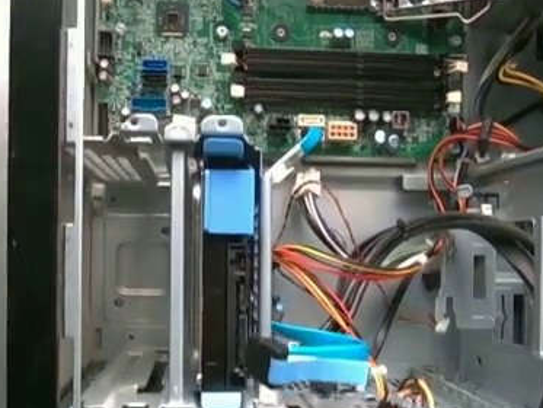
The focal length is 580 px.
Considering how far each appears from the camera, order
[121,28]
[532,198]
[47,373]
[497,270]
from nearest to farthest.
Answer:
[47,373] < [532,198] < [121,28] < [497,270]

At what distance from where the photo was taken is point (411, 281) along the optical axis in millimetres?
407

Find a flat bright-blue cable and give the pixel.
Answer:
[322, 348]

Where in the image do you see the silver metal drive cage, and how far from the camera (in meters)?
(127, 324), 0.379 meters

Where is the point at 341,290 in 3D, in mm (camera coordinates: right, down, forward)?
(41, 52, 343)

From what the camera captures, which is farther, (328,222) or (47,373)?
(328,222)

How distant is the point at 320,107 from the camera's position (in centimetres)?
39.1

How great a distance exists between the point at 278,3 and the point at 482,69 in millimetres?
149

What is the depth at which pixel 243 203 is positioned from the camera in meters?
0.241

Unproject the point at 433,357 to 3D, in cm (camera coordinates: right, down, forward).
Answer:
(11.3, 10.7, 40.1)

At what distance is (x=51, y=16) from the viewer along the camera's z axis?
0.722 feet

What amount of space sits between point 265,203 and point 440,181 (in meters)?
0.193

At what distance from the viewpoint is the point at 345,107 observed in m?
0.391

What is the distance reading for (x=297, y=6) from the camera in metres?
0.398

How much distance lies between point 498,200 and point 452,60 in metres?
0.100

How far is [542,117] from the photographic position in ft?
1.383

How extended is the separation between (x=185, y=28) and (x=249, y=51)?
45 millimetres

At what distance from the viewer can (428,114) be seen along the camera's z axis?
40.3 cm

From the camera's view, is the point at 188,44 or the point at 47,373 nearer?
the point at 47,373
